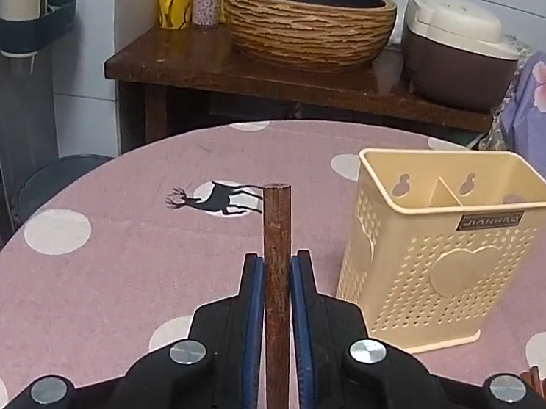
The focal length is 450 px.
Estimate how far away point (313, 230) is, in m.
0.46
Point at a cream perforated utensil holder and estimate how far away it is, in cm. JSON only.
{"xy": [446, 246], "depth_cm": 26.5}
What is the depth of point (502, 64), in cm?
76.0
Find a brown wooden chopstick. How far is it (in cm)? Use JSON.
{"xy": [277, 231], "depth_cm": 12.8}
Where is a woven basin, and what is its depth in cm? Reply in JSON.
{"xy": [310, 18], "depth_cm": 80.7}
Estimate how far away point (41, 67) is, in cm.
87.5
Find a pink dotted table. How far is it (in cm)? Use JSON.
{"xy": [130, 246], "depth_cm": 40.7}
